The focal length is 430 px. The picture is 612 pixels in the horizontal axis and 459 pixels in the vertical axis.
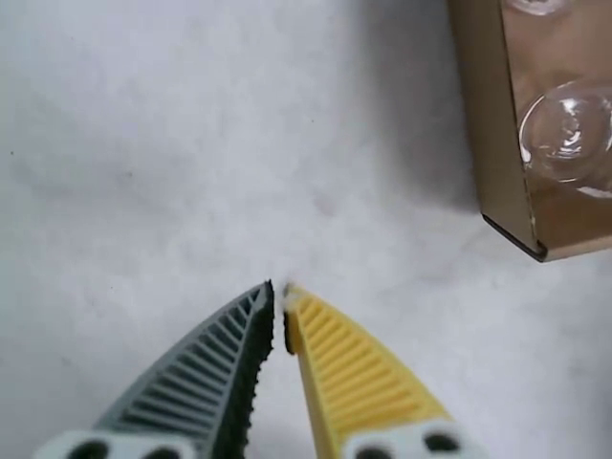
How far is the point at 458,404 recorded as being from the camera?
0.206 m

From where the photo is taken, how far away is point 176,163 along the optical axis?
0.179 meters

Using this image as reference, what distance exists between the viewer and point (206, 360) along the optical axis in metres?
0.100

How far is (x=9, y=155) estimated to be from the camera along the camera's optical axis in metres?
0.180

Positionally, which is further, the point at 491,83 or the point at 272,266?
the point at 272,266

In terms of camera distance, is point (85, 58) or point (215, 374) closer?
point (215, 374)

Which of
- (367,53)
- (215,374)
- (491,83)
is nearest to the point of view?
(215,374)

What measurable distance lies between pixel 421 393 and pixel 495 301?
0.381 feet

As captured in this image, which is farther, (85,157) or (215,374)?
(85,157)

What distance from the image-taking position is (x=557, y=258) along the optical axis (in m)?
0.126

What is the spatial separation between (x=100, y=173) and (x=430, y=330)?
15.9cm

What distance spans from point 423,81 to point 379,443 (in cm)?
13.6

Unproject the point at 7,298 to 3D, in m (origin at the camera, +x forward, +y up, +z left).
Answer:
(0.198, -0.031, 0.137)

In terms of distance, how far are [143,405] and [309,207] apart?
0.367ft

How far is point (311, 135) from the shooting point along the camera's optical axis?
0.174 meters

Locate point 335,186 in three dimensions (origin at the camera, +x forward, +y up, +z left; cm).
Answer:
(18.0, 1.9, -1.2)

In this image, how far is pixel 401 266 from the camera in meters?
0.188

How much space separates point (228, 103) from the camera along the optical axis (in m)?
0.172

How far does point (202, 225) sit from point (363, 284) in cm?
7.5

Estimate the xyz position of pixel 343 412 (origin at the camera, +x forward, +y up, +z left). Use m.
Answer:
(0.087, -0.037, -0.007)

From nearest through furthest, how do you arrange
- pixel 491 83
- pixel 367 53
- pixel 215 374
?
pixel 215 374 → pixel 491 83 → pixel 367 53

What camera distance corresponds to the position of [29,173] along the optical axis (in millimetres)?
182

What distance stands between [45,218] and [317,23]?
0.459ft
